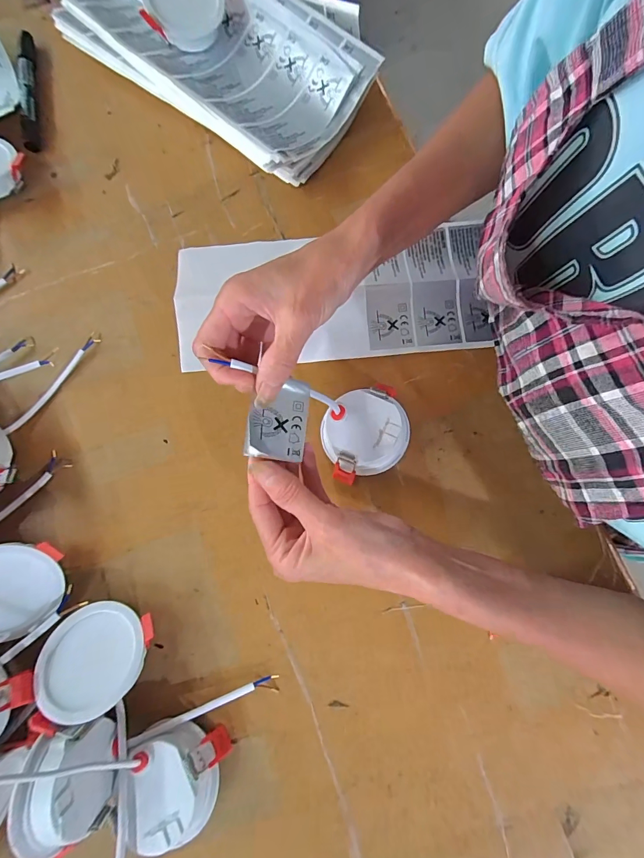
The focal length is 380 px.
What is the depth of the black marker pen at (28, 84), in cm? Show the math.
Edge pixels: (24, 30), (31, 152)
True span parallel to the image plane ≈ 12.5 cm
Span in the image = √((31 − 24)² + (152 − 30)²) = 122 px
Depth = focal length × true span ÷ span in the image = 380 × 12.5 ÷ 122 = 38.9 cm
